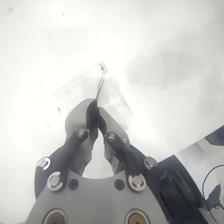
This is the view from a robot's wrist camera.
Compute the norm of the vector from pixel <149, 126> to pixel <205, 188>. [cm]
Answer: 76.5 centimetres
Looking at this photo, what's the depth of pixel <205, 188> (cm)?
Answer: 64.7 centimetres
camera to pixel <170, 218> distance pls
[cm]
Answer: 59.4 centimetres
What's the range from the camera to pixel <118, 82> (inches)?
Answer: 7.7 inches
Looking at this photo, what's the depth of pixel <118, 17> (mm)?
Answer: 171 millimetres
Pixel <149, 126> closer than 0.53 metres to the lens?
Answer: Yes
